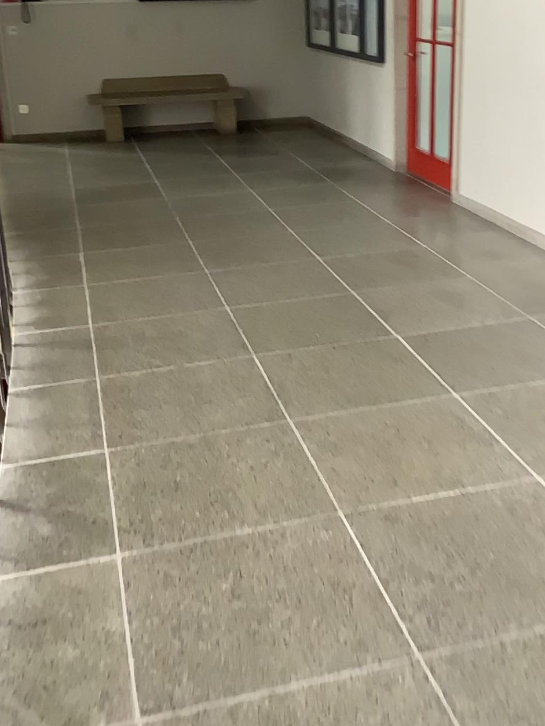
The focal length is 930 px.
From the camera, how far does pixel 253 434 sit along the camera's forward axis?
3.50 m

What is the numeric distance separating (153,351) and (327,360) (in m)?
0.81

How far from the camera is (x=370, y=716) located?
219cm

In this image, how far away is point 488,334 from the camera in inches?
168

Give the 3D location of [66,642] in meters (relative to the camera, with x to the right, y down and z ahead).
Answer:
(-0.52, 0.71, 2.49)

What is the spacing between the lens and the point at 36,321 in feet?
15.6

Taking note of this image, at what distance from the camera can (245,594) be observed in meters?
2.62

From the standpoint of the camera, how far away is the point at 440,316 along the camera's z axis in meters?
4.50

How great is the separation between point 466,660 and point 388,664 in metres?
0.19

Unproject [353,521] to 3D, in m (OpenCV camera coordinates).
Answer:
(0.25, 0.49, 2.93)

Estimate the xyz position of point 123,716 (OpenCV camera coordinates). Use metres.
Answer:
(-0.34, 0.81, 2.25)

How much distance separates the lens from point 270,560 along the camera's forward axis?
276cm

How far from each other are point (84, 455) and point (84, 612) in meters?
0.90

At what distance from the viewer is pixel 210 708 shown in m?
2.25

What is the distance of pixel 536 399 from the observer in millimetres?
3639
